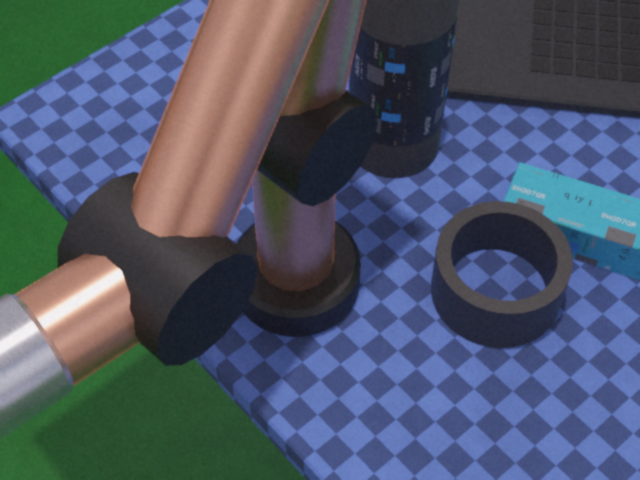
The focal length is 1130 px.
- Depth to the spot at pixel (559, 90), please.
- about 37.3 inches
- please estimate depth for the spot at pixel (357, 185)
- about 35.6 inches
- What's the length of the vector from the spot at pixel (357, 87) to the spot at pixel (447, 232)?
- about 5.1 inches
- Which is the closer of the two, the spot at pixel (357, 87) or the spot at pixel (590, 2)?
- the spot at pixel (357, 87)
